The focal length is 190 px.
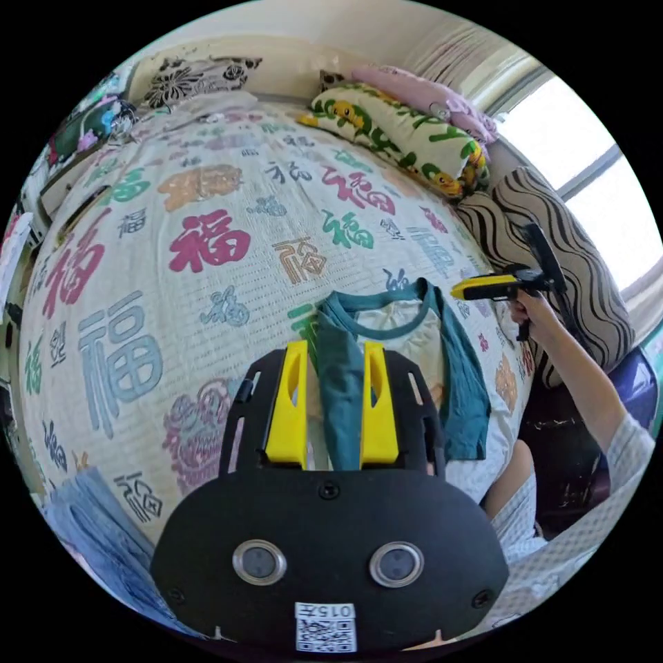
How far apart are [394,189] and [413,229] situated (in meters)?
0.228

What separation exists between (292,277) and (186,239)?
191 millimetres

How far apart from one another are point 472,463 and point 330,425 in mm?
362

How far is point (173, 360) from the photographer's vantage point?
0.612ft

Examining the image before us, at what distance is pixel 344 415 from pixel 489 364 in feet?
1.480

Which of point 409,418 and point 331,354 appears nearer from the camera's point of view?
point 409,418

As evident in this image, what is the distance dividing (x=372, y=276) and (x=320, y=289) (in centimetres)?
10.7

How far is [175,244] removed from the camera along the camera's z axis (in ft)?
0.735

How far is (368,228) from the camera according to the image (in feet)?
1.258

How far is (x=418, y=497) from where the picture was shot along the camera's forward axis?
4.2 cm

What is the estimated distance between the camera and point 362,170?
20.11 inches

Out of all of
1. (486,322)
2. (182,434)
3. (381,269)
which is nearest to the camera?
(182,434)

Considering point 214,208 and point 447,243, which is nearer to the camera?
point 214,208

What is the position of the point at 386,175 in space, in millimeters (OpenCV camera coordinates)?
(203, -635, 582)

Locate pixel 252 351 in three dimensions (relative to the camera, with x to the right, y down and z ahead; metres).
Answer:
(-0.101, 0.016, 0.229)

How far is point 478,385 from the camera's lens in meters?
0.363

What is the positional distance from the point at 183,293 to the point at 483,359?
63.6 centimetres

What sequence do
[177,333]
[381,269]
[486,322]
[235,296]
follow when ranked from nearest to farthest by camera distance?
[177,333]
[235,296]
[381,269]
[486,322]

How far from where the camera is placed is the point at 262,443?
0.063m

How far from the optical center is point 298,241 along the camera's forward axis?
307 mm

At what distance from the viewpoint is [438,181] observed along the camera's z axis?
0.649 meters

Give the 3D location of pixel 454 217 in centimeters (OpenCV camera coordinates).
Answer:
(57.5, -57.8, 72.3)

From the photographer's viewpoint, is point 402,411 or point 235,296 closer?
point 402,411
